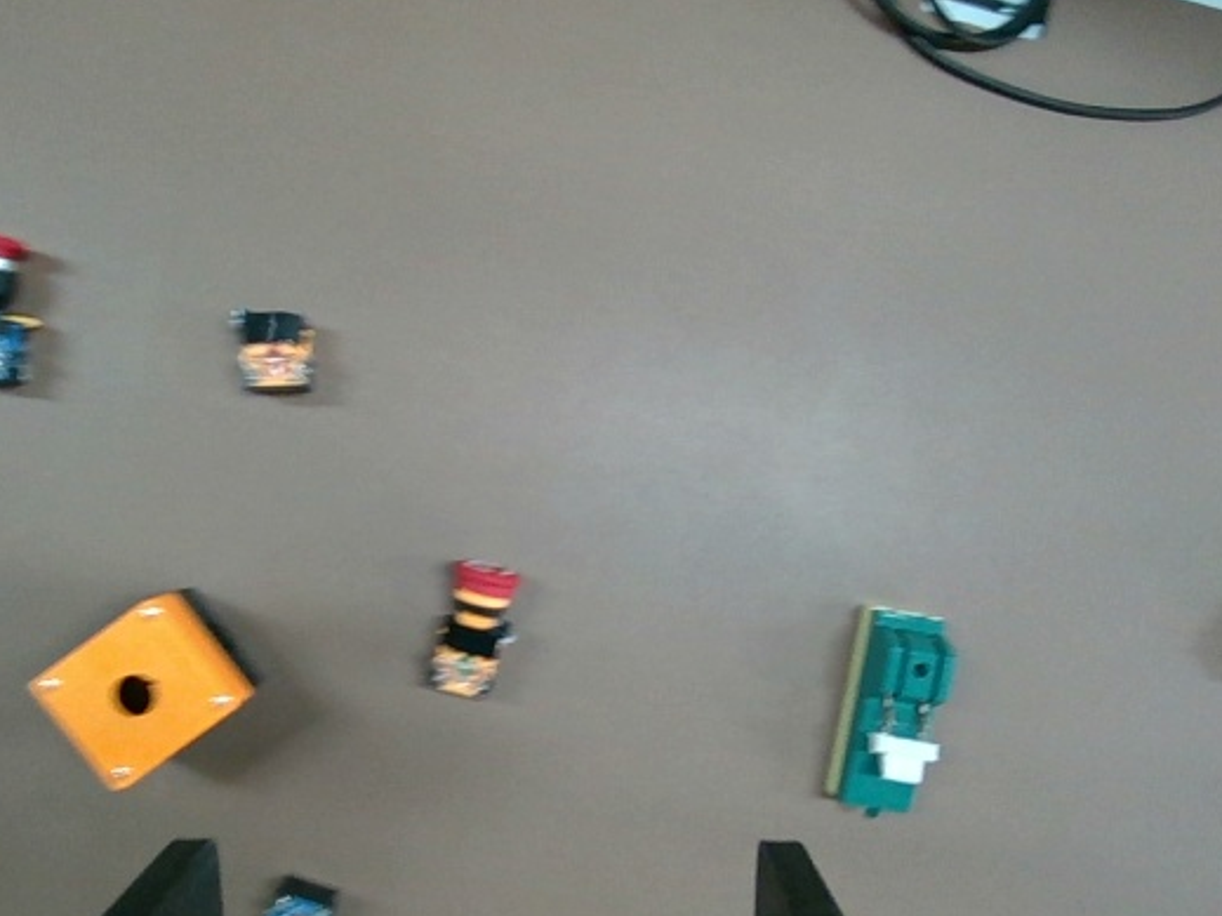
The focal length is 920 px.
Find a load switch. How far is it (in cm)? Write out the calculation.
Location: (888, 707)
Edge pixels: (871, 813), (913, 612)
Span in pixels = √((913 − 871)² + (813 − 612)²) = 205 px
True span ≈ 12.2 cm
Distance = focal length × true span ÷ span in pixels = 920 × 12.2 ÷ 205 = 54.8 cm
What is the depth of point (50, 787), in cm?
52.8
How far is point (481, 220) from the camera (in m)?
0.523
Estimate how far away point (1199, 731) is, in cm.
58.4
